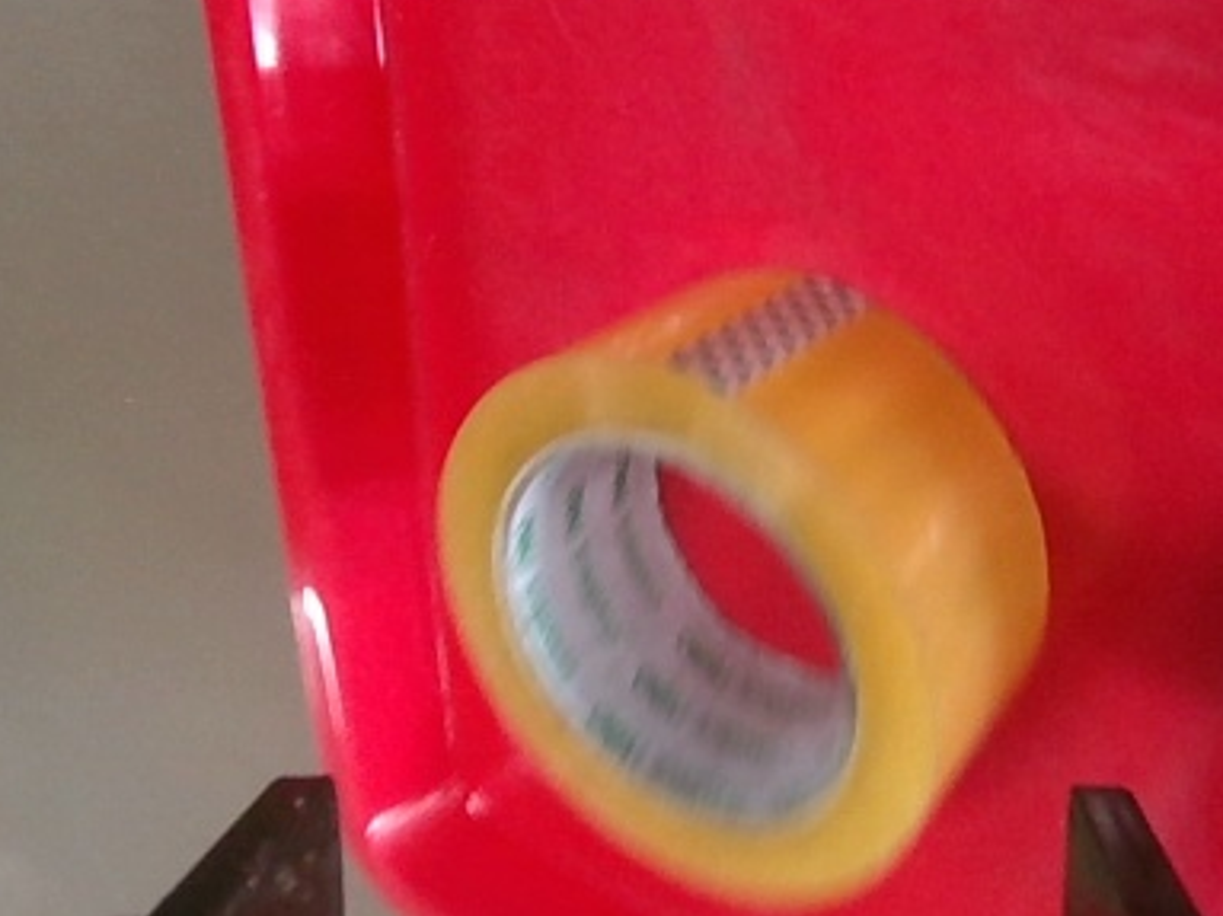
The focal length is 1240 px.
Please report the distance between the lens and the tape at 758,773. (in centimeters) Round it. 25 centimeters
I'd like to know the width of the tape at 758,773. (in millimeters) 102 millimeters
